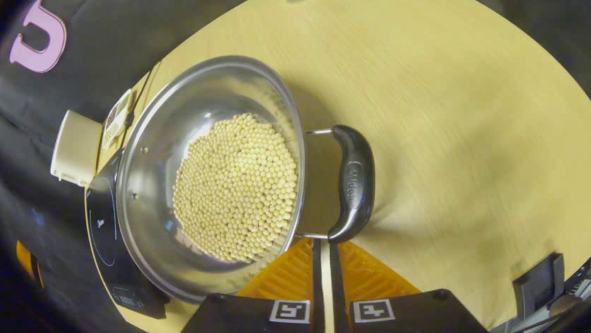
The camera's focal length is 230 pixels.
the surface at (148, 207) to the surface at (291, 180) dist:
0.22m
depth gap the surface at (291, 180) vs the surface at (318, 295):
0.14m
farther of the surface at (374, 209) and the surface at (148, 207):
the surface at (148, 207)
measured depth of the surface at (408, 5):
0.22m
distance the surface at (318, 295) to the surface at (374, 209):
0.12m
